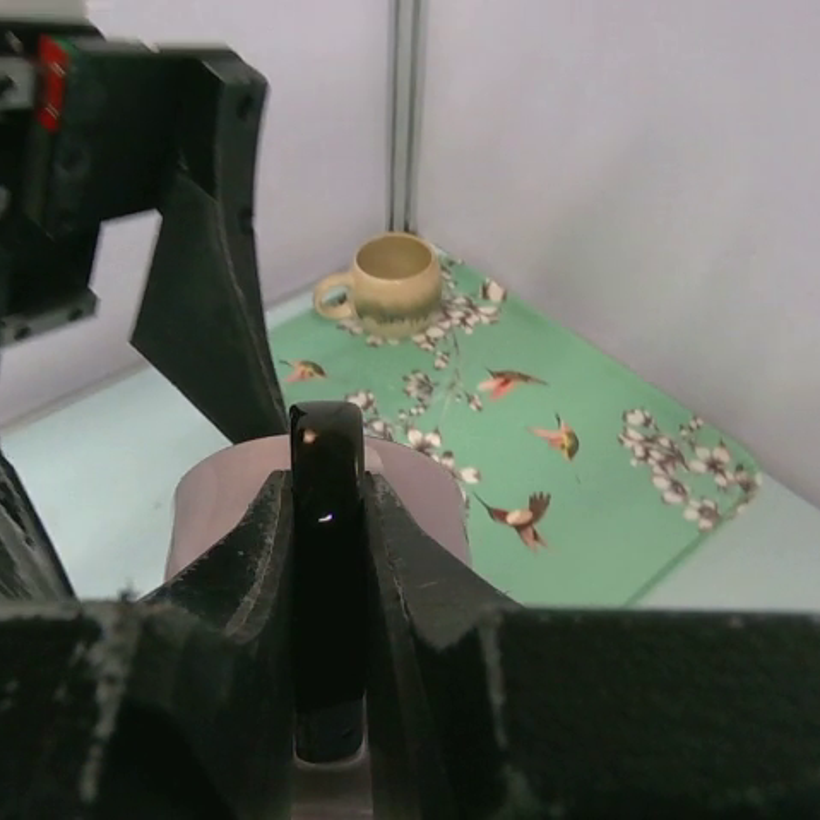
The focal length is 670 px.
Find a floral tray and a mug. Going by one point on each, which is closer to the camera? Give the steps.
Floral tray: pixel (593, 481), depth ≈ 60.0 cm
Mug: pixel (391, 285), depth ≈ 66.4 cm
Compare the depths: 60.0 < 66.4
Answer: floral tray
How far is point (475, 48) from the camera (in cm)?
67.2
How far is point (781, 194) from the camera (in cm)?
49.4
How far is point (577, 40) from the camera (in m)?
0.574
